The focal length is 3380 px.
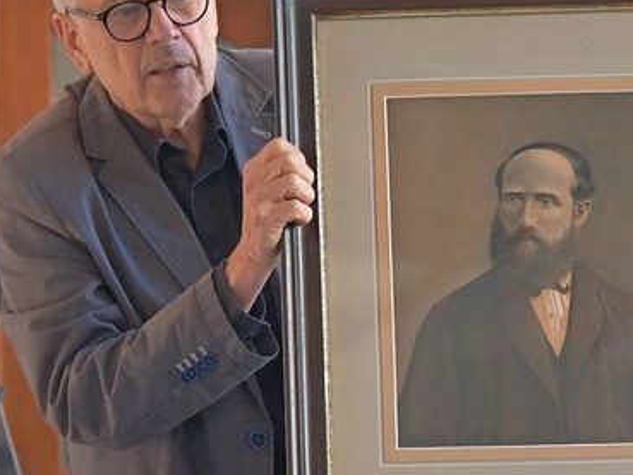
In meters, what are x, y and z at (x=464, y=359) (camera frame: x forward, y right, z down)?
(3.25, 0.14, 0.12)

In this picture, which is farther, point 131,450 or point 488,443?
point 131,450

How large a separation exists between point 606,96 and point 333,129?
10.7 inches

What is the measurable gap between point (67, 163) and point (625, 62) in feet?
3.57

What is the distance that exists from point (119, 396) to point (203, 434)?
415mm

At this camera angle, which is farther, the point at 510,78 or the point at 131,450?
the point at 131,450

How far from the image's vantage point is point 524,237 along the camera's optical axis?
3.31 meters

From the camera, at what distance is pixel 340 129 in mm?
3318

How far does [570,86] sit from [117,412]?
2.39 ft

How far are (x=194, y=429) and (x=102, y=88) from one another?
55cm

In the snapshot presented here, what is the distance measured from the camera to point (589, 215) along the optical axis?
3.29 meters

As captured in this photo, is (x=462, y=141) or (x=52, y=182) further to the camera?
(x=52, y=182)

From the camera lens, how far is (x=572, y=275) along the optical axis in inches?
130

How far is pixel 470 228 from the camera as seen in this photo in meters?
3.31

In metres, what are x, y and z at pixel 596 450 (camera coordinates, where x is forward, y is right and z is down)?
(3.24, 0.27, 0.20)

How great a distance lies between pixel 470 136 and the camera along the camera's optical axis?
332 centimetres

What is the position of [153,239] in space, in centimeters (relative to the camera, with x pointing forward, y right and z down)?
(416, -20, 0)

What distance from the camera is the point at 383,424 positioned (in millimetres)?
3266

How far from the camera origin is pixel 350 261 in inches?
129

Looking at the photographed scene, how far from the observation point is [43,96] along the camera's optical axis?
8687 mm

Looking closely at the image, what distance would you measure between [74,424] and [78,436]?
0.06 meters
